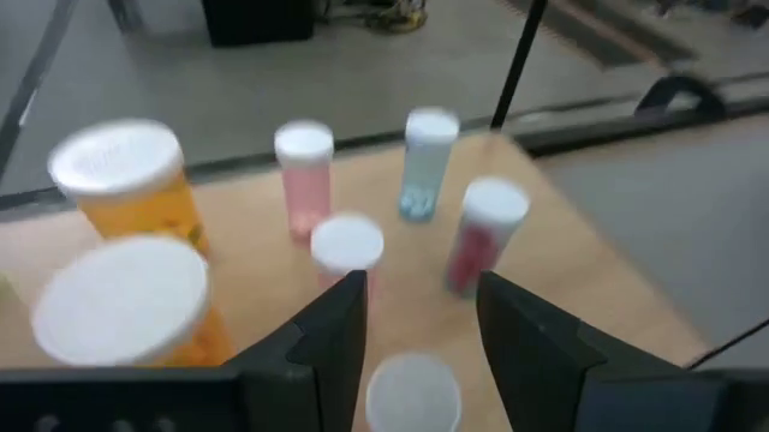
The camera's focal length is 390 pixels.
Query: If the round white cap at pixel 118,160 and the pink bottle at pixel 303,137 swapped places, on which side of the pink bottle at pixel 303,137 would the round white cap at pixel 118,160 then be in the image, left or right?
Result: Right
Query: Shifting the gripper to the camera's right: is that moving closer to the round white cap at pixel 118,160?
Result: No
